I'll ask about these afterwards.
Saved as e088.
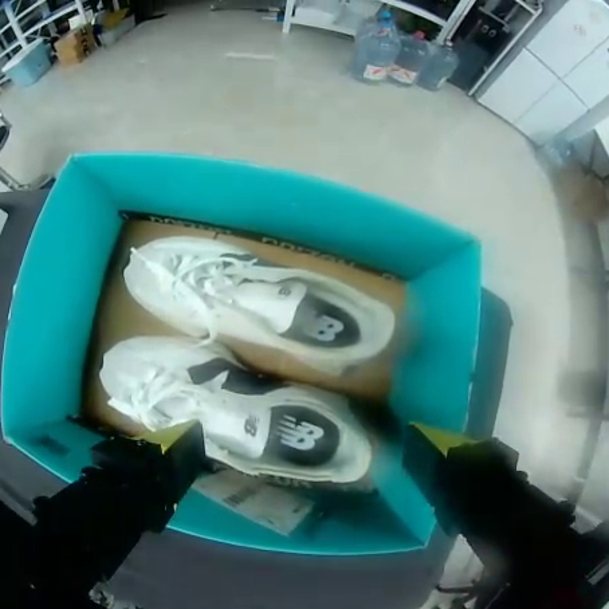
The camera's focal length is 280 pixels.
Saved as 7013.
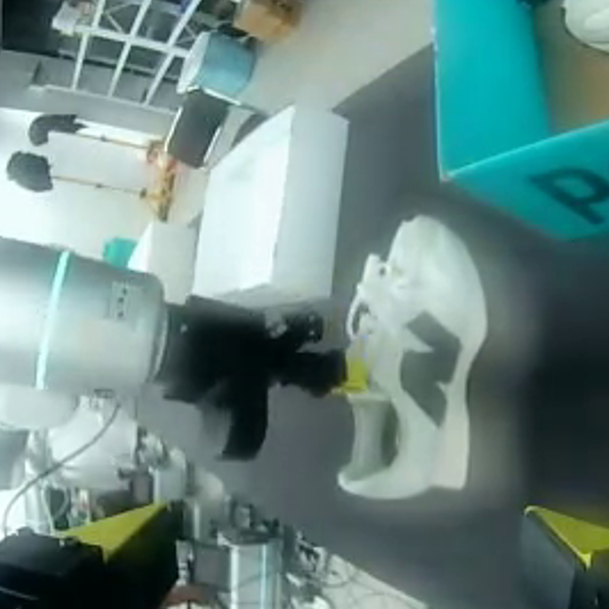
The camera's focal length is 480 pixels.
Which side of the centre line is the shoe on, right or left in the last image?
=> right
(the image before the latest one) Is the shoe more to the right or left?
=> left
